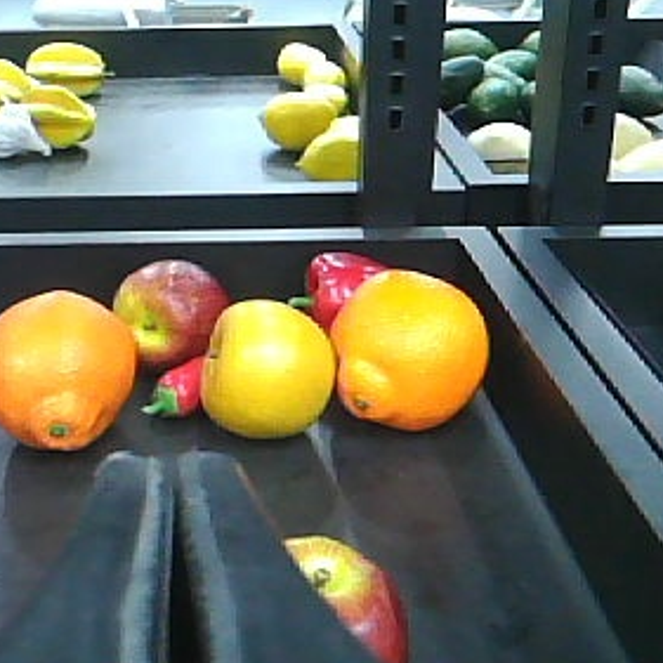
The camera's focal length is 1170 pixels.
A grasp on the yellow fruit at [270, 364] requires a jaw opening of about 0.08m.
